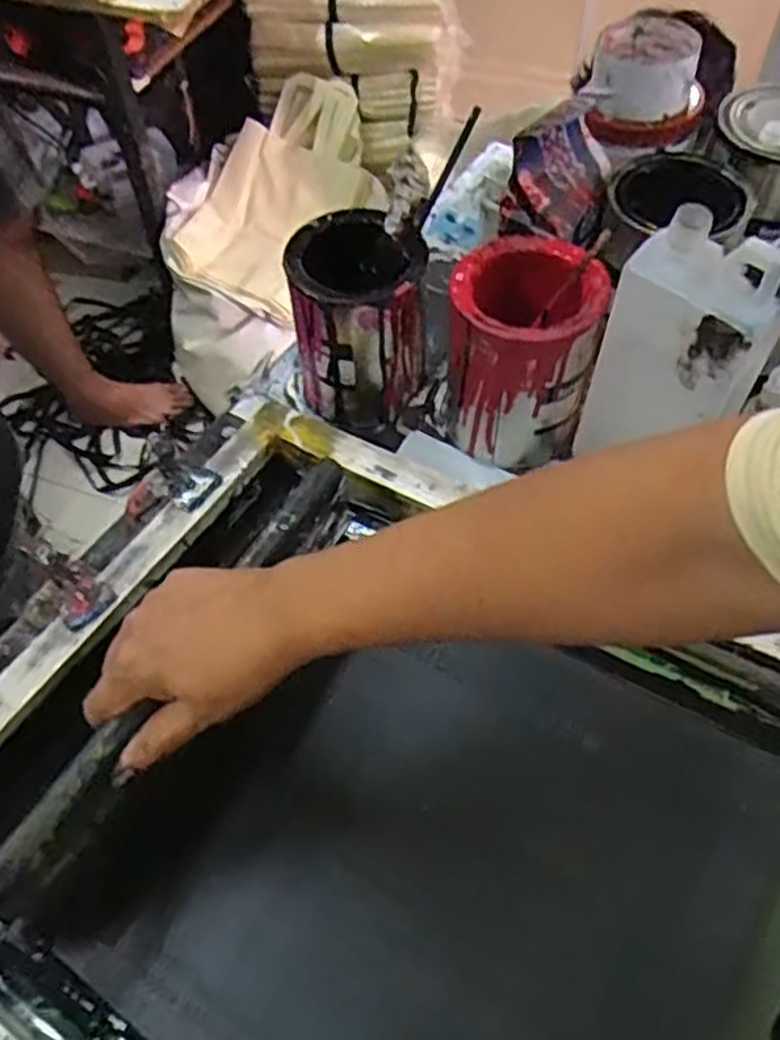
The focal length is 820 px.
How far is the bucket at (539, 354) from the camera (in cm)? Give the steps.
Edges: (526, 236), (526, 471)
Real size ≈ 18.1 cm
Apparent size = 471 - 236 = 235 px
Depth = focal length × real size / apparent size = 820 × 18.1 / 235 = 63.2 cm
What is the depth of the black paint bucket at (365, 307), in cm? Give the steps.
Edges: (354, 209), (354, 431)
Real size ≈ 18.5 cm
Apparent size = 431 - 209 = 222 px
Depth = focal length × real size / apparent size = 820 × 18.5 / 222 = 68.3 cm
